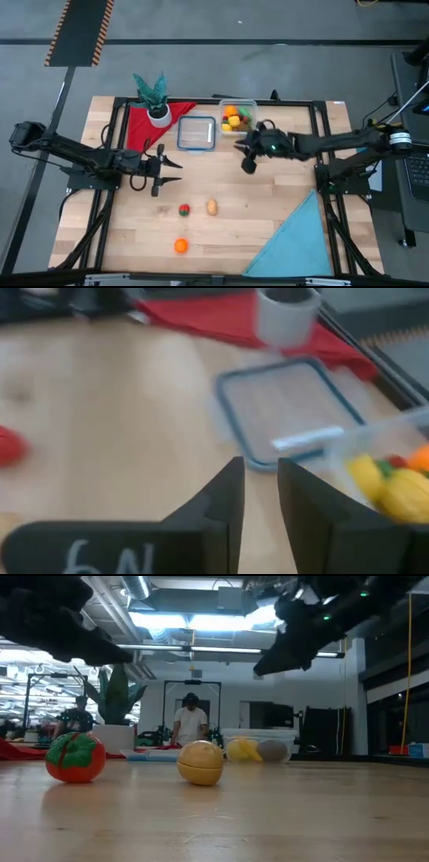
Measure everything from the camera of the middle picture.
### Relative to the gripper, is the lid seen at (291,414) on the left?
no

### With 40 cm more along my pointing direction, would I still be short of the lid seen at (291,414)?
no

